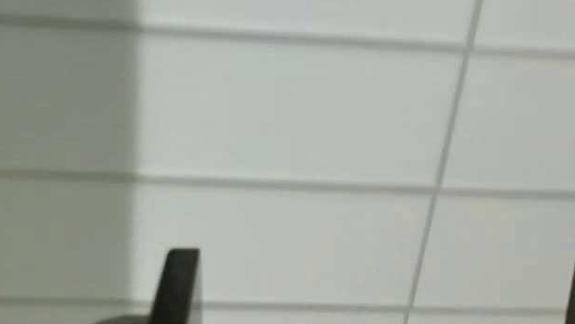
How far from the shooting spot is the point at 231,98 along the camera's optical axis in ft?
1.03

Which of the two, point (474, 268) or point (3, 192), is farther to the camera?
point (474, 268)

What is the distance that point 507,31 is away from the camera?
317 millimetres

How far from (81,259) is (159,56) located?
110mm

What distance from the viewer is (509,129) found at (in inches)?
13.18

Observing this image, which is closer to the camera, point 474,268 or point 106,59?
point 106,59

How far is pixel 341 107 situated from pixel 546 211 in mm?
124

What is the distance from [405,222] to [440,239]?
0.02m

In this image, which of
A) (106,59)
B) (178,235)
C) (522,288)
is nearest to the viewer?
(106,59)

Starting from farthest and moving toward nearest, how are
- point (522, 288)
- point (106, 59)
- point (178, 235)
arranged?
point (522, 288)
point (178, 235)
point (106, 59)

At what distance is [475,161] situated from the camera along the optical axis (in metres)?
0.34

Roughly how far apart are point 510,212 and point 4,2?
258 millimetres

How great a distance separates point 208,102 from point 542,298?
21.2 centimetres

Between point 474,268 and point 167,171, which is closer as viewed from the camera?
point 167,171

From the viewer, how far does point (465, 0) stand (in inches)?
12.20

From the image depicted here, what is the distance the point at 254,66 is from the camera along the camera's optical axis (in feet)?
1.01

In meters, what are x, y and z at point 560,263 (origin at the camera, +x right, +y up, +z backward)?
(0.145, -0.054, -0.370)

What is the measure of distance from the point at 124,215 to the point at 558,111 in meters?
0.21

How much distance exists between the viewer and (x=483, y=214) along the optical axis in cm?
35.2

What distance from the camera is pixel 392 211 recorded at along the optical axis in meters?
0.35

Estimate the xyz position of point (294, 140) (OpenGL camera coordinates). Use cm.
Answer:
(0.3, 1.0, -32.4)

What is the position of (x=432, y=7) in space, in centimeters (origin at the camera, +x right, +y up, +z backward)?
(6.3, 6.8, -30.9)

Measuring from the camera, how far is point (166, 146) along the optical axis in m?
0.32
